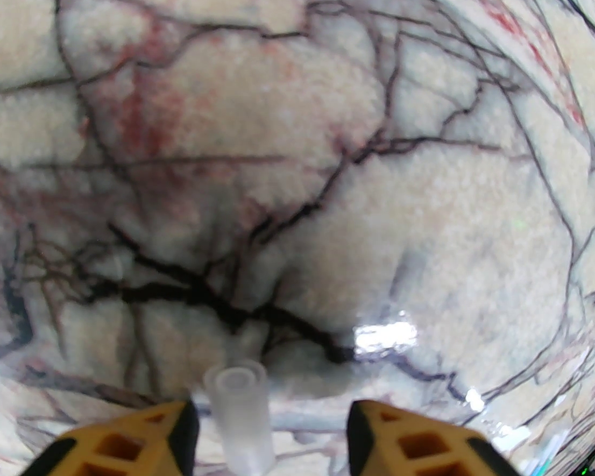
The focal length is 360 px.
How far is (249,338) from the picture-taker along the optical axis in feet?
0.284

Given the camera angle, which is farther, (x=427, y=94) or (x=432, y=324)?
(x=432, y=324)

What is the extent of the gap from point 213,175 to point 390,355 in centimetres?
7.1

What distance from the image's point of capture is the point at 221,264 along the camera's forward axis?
0.080 m

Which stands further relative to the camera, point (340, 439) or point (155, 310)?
point (340, 439)

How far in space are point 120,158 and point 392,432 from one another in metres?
0.085

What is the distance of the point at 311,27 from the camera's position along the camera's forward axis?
70mm

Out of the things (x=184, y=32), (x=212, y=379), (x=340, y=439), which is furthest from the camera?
(x=340, y=439)

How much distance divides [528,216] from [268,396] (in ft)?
0.328

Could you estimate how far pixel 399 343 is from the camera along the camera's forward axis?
0.327 feet

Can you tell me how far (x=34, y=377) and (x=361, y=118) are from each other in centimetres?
11.1

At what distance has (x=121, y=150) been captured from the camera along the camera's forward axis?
6.7 cm

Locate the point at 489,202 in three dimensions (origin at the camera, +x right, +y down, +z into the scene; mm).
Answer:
(57, -10, 95)

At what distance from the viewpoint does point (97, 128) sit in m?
0.064

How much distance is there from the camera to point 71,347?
0.247 ft

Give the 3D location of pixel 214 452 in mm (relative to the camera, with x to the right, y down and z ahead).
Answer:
(-25, 68, 96)

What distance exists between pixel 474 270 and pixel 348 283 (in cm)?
4.3

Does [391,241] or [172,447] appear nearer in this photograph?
[172,447]

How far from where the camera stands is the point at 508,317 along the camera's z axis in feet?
0.367

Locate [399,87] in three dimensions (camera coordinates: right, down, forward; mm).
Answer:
(25, -36, 79)

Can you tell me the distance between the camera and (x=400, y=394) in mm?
107

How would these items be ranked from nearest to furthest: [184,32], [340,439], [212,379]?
1. [184,32]
2. [212,379]
3. [340,439]

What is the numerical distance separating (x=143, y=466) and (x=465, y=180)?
10.3 centimetres
